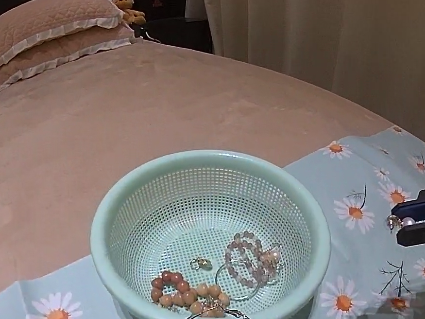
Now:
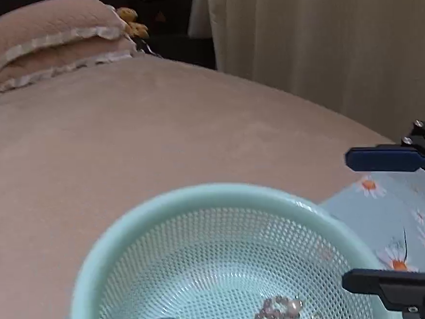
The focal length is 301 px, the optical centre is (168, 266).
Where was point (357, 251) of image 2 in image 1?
[297, 192]
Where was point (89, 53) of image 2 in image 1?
[91, 42]
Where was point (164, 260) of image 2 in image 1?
[157, 208]
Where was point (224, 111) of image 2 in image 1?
[213, 92]
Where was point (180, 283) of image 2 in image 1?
[170, 225]
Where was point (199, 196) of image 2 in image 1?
[180, 160]
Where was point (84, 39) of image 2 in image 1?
[85, 30]
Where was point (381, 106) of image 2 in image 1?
[370, 80]
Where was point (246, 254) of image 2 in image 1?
[220, 202]
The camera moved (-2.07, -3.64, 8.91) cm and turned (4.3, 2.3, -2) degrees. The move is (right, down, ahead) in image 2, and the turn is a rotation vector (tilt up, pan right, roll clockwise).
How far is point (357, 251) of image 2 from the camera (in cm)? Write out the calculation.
Same point in image 1: (297, 192)
Lens distortion: too large to triangulate
Estimated depth ≈ 18.8 cm
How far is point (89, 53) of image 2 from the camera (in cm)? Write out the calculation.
Same point in image 1: (91, 42)
Lens distortion: too large to triangulate
Estimated depth ≈ 93.7 cm
